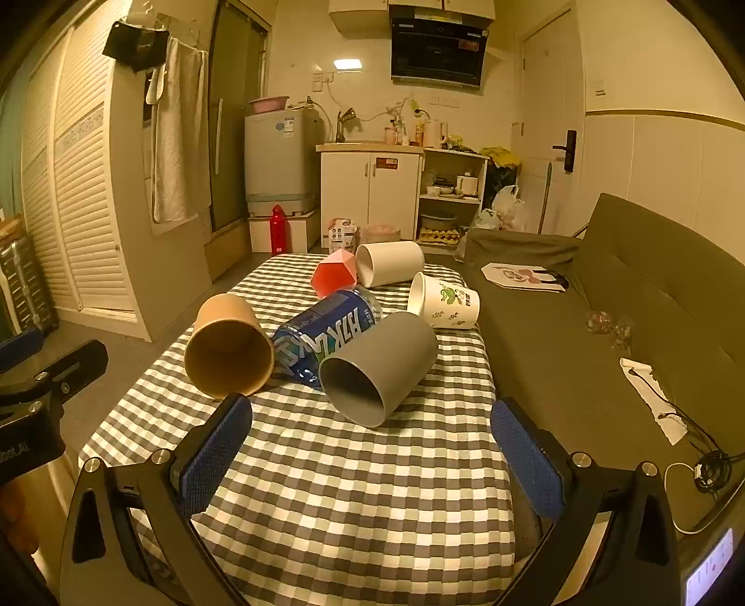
1. Sorting the white cup at (443,304) and the brown paper cup at (228,354) by pixel x in ascending order, which comes first, the white cup at (443,304) or the brown paper cup at (228,354)?
the brown paper cup
2. After a left-right flip of the image, is the brown paper cup at (228,354) to the left or right of the white cup at (443,304)?
right
3. Suppose a leash fixed at the camera lets a toy go as far as the grey cup at (384,377) at most. Could the toy get to the white cup at (443,304)?
no
